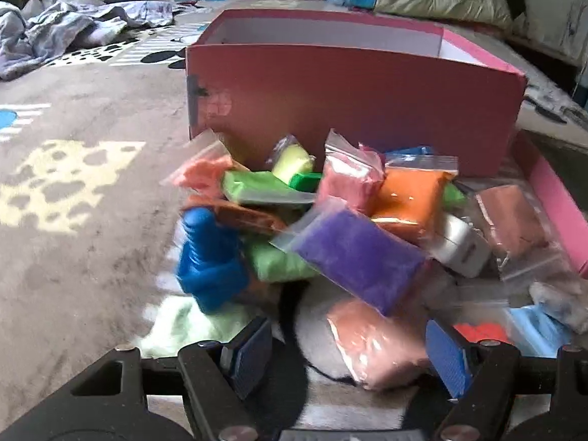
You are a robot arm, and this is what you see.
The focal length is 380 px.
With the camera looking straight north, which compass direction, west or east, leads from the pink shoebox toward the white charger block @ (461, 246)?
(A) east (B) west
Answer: (A) east
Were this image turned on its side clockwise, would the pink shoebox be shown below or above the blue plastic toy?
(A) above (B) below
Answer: (B) below
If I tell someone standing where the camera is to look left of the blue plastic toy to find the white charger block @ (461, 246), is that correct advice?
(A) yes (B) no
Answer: (B) no
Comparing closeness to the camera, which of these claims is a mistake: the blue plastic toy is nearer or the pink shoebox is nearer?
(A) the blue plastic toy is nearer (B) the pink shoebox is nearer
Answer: (B) the pink shoebox is nearer
